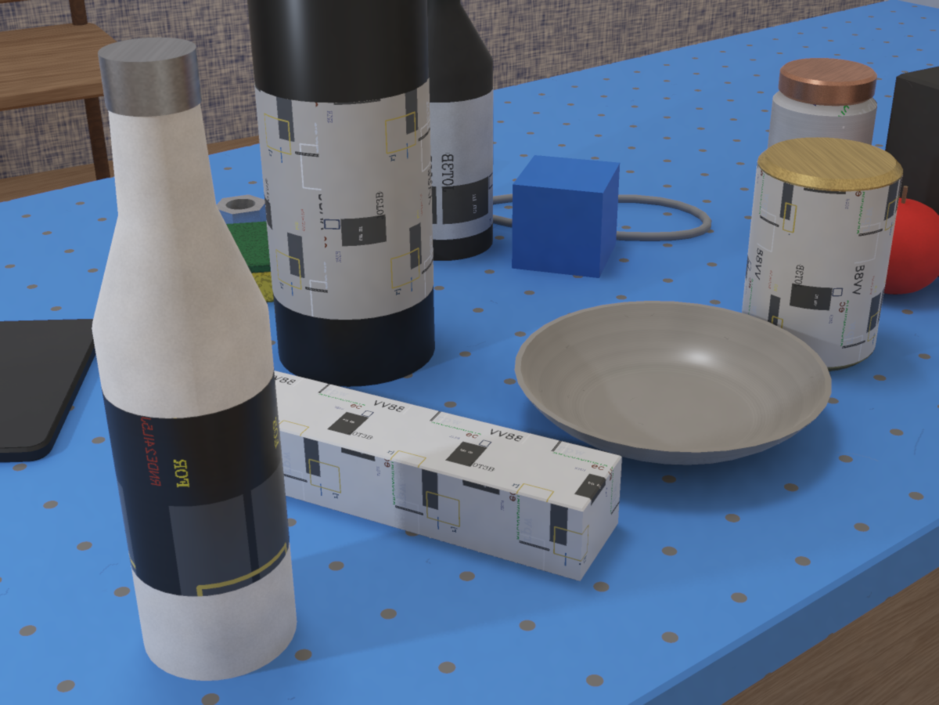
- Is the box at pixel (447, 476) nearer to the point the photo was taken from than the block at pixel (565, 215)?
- Yep.
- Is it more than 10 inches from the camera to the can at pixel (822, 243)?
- Yep.
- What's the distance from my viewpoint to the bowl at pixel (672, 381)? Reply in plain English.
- The range from the camera to the bowl at pixel (672, 381) is 26.4 inches.
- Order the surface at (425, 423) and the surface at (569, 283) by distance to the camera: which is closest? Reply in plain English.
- The surface at (425, 423) and the surface at (569, 283) differ in depth, and the closer of them is the surface at (425, 423).
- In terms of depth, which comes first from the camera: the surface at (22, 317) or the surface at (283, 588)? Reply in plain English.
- Comparing how far the surface at (22, 317) and the surface at (283, 588) are from the camera, the nearer is the surface at (283, 588).
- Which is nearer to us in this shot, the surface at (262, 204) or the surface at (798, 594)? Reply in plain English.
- Of the surface at (798, 594) and the surface at (262, 204), the one nearer the lens is the surface at (798, 594).
